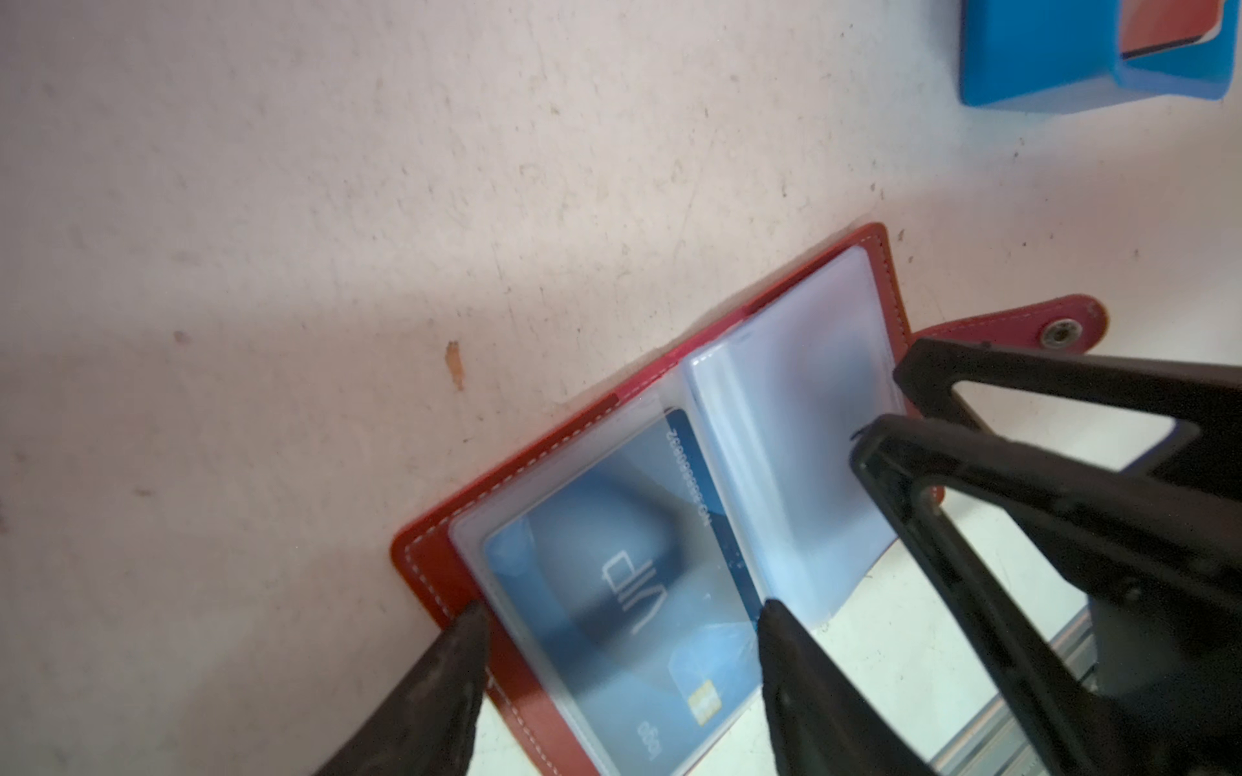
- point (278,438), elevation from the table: 0.000 m
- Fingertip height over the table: 0.019 m
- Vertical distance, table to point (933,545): 0.046 m
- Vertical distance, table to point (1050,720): 0.066 m
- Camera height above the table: 0.096 m
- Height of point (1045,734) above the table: 0.066 m
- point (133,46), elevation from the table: 0.000 m
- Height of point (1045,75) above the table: 0.022 m
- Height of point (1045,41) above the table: 0.022 m
